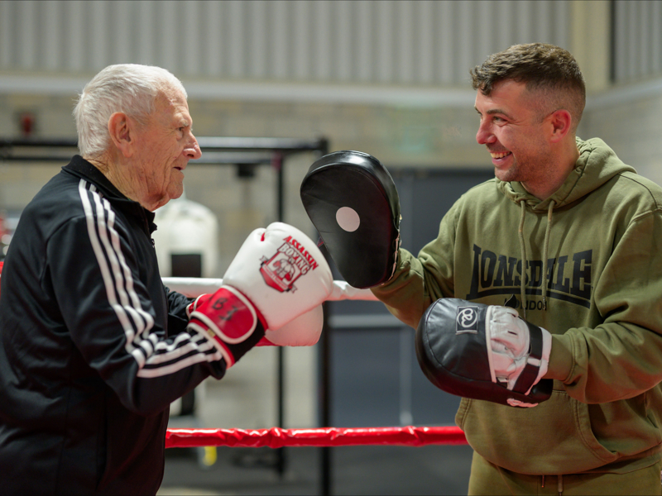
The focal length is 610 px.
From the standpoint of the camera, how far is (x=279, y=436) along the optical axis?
64.1 inches

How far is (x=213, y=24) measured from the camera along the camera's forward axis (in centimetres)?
457

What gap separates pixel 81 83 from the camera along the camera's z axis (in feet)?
14.1

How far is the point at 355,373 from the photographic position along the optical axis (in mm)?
4781

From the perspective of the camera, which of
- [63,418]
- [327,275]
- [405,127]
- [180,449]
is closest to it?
[63,418]

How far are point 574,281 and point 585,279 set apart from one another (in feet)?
0.07

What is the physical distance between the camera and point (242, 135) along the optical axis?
4.61 meters

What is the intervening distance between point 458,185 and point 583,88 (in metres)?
3.61

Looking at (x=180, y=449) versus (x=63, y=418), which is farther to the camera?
(x=180, y=449)

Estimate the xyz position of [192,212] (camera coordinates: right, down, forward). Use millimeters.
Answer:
(-876, -227, 3859)

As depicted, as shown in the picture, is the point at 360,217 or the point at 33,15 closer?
the point at 360,217

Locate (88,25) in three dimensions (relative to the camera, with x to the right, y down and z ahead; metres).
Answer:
(-1.74, -1.61, 4.40)

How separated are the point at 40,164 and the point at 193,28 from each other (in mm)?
1487

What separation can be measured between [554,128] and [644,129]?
12.2 feet

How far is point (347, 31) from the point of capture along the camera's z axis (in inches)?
187

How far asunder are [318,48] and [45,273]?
4.07m

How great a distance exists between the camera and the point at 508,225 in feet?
4.48

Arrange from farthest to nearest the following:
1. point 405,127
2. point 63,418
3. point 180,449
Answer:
point 405,127, point 180,449, point 63,418

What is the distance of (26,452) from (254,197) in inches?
147

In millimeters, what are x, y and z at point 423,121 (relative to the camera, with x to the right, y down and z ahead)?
(731, -1007, 4840)

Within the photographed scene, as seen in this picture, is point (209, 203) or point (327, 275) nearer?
point (327, 275)

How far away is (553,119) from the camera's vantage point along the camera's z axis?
128 centimetres

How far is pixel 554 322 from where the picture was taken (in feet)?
4.17
